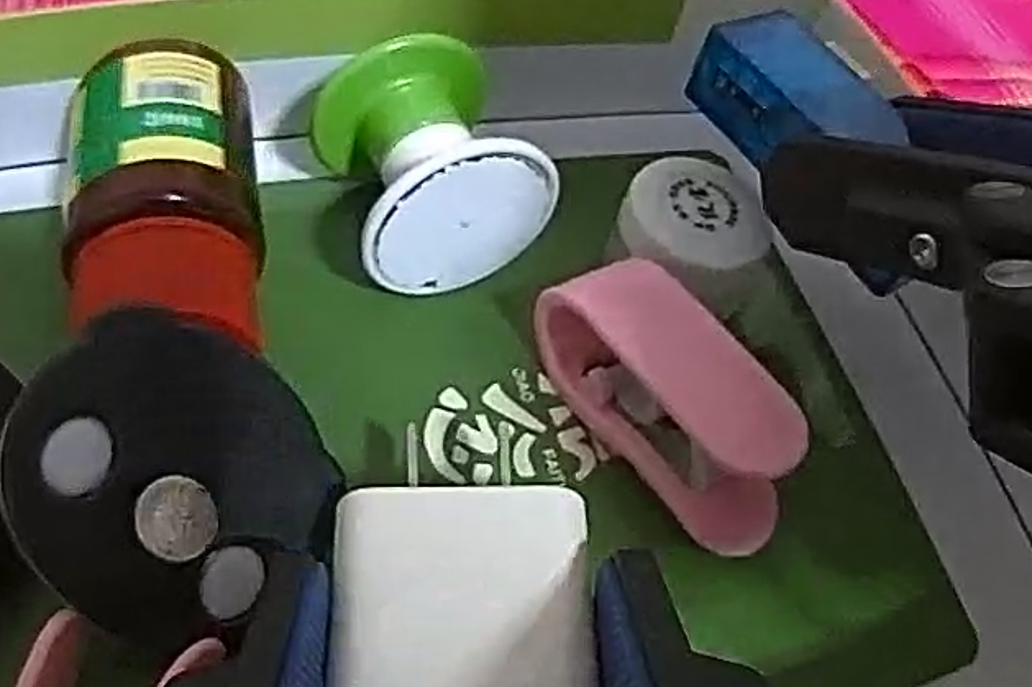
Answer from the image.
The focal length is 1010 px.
**To correct an aim that landed on the pink clip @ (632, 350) when the white charger block @ (458, 630) was the target, which way in the image should it move, right or left?**
Left

**If this photo were flipped left-to-right, would the pink clip be to the right or left of the white charger block @ (458, 630)?**
Left

**Taking image rows numbered from the bottom, is the row of the white charger block @ (458, 630) minus the row of the pink clip negative or positive?**
Negative

